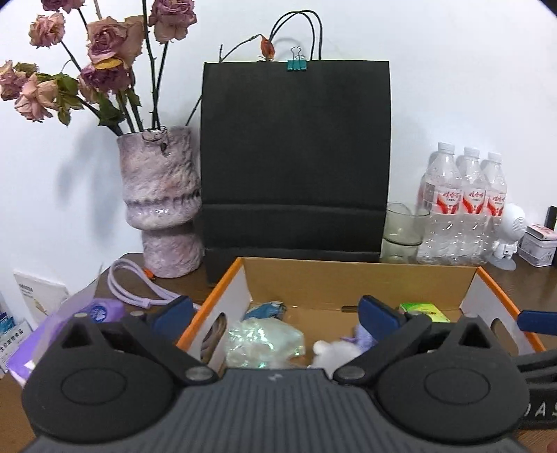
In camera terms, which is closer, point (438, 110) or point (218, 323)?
point (218, 323)

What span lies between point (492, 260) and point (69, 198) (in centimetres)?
101.6

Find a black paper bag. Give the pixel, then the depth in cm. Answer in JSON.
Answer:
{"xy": [296, 167], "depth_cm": 33.5}

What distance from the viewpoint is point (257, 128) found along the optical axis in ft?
1.059

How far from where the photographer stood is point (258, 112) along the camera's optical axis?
31.6 cm

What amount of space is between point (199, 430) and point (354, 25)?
52.4cm

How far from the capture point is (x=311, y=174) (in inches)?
13.18

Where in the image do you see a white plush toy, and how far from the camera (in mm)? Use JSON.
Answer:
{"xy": [334, 352], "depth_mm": 208}

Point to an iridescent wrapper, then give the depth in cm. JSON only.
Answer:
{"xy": [261, 343], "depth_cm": 21.6}

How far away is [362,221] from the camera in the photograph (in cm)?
34.2

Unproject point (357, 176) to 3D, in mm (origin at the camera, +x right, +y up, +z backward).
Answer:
(107, 76, -323)

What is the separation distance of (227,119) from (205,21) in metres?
0.251

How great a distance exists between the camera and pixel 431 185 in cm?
39.4

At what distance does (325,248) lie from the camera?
36.6cm

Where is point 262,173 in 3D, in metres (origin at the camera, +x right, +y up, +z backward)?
(-0.018, 0.081, -0.340)

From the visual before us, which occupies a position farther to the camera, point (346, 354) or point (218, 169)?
point (218, 169)

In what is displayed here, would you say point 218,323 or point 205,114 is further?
point 205,114

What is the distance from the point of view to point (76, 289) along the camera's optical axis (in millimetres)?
621

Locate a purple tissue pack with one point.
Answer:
(45, 338)

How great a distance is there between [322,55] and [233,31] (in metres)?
0.165

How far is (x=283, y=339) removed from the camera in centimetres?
22.2

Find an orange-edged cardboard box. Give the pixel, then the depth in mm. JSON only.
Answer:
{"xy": [355, 279], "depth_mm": 311}
